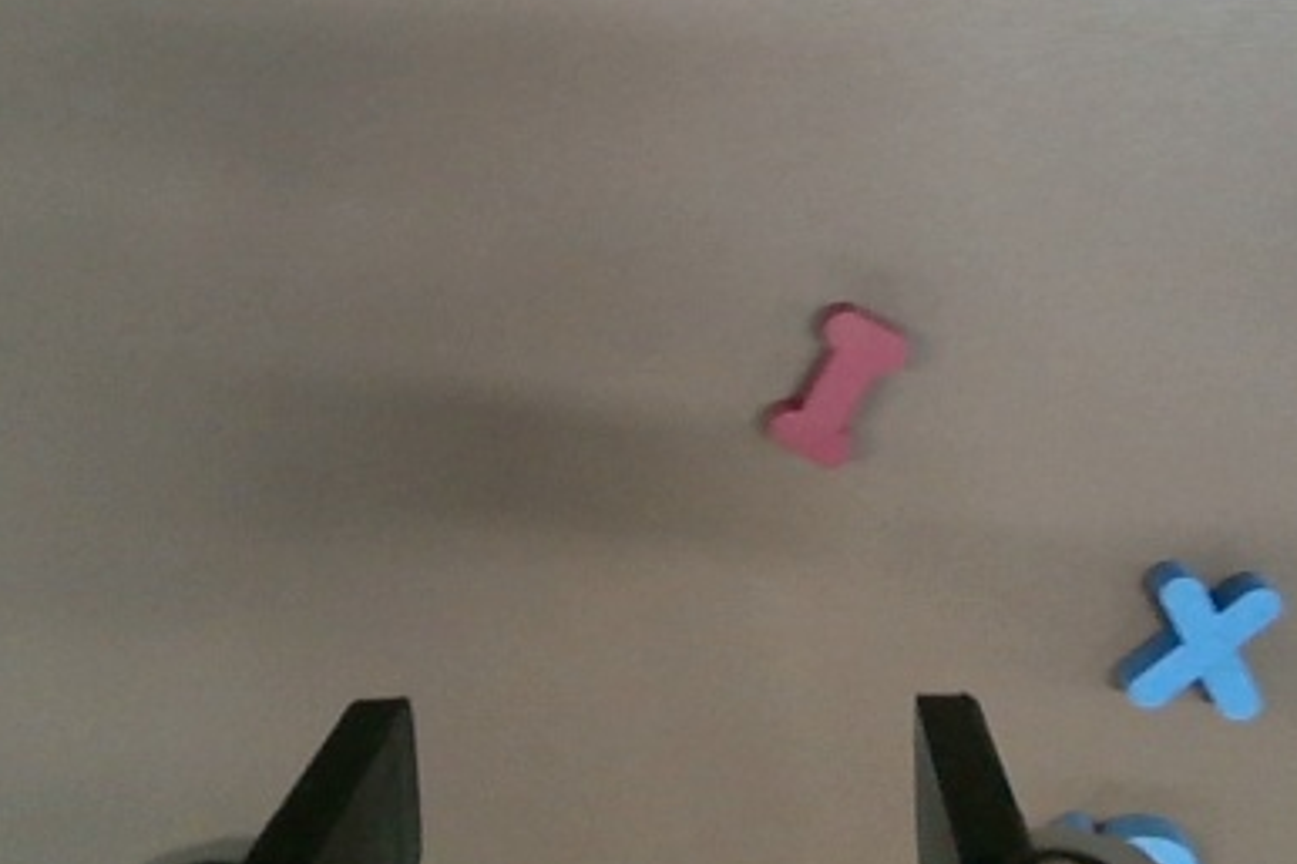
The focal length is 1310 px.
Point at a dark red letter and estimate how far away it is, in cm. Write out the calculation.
Position in the image: (831, 384)
Edge pixels: (802, 453), (876, 317)
Span in pixels = √((876 − 802)² + (453 − 317)²) = 155 px
True span ≈ 3.1 cm
Depth = focal length × true span ÷ span in pixels = 1310 × 3.1 ÷ 155 = 26.2 cm
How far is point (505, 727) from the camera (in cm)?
28.6
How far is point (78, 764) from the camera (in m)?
0.290
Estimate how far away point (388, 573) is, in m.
0.278
